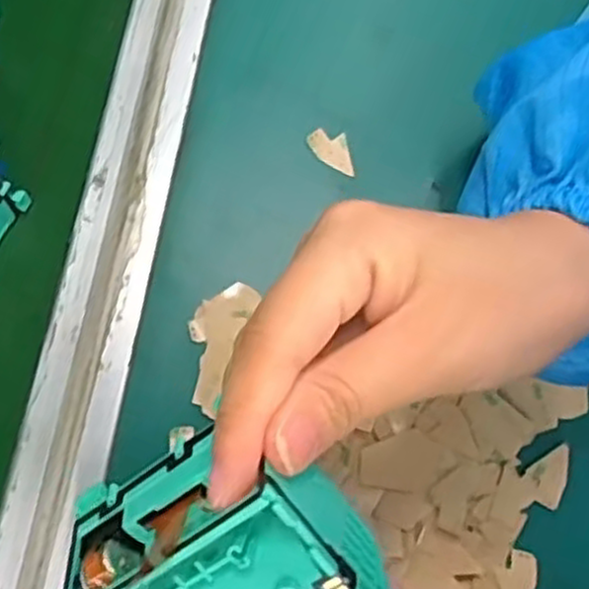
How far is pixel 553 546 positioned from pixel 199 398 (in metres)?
0.153

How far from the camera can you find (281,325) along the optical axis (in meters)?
0.194

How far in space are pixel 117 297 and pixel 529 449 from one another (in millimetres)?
183

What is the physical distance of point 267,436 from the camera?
18.7cm

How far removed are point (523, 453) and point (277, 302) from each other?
6.82 inches

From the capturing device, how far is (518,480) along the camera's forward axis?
0.321 meters

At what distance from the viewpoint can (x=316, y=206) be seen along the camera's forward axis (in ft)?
1.123

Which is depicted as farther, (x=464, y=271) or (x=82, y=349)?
(x=82, y=349)

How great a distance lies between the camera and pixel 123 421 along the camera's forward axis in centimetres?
31.4

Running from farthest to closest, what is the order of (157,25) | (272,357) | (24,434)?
(157,25), (24,434), (272,357)

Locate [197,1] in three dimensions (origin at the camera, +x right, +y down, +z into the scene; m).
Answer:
(-0.048, -0.144, 0.364)

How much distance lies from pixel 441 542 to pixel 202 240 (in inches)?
6.15

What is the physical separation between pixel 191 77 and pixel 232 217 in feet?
0.239

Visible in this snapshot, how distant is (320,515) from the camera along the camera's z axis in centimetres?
19.5

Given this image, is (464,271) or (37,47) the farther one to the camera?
(37,47)

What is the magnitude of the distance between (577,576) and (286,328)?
7.79 inches

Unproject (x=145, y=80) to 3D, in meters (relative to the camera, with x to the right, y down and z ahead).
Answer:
(-0.070, -0.101, 0.348)

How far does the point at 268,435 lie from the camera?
18.7 cm

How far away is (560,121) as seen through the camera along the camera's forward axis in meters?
0.245

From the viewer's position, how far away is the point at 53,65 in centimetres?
36.5

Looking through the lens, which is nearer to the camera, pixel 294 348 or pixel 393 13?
pixel 294 348

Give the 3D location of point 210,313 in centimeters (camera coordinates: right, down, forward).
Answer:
(-3.7, 0.8, 32.3)

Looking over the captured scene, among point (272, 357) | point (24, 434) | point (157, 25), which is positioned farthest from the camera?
point (157, 25)
